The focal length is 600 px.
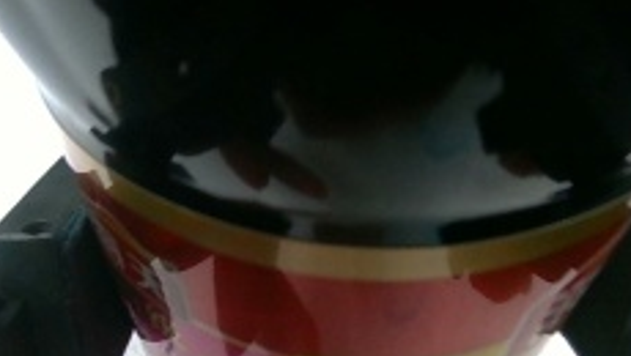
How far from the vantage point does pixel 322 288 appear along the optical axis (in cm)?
6.1

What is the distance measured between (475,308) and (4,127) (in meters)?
0.314

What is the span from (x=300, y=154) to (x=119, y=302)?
0.053m

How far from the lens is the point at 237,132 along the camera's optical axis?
0.164 feet

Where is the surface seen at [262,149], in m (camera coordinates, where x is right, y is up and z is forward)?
(-0.005, 0.002, 0.051)

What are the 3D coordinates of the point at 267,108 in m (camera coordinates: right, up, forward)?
(-0.004, 0.006, 0.048)

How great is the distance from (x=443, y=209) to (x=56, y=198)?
0.188 ft

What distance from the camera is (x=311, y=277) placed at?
0.199ft

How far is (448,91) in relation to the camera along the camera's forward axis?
0.150ft

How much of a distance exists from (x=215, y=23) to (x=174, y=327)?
4.2 cm

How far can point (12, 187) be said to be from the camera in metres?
0.275

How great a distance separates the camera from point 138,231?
2.53 inches

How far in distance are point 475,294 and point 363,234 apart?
0.051 ft

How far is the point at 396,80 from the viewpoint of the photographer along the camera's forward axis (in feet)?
0.148

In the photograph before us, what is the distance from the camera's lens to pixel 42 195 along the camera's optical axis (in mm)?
86

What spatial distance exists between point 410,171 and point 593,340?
58mm

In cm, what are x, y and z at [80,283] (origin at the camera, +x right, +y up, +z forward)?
(-3.2, -1.4, 7.9)

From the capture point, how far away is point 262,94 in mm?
47
